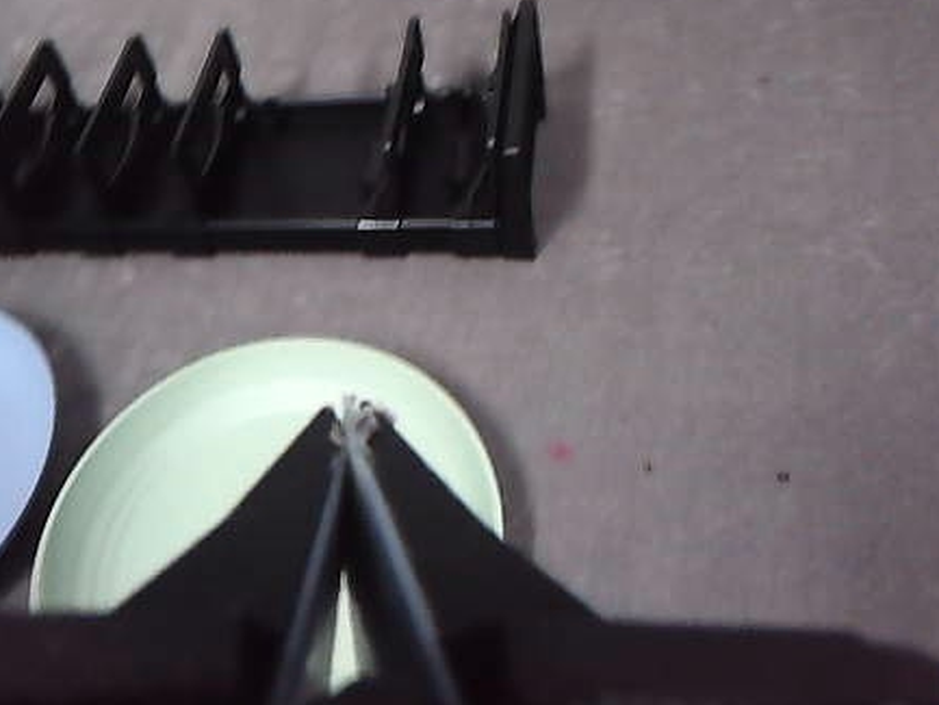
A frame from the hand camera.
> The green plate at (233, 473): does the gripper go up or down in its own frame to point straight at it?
down
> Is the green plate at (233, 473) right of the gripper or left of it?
left
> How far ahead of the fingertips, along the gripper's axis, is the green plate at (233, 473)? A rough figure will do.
11 inches
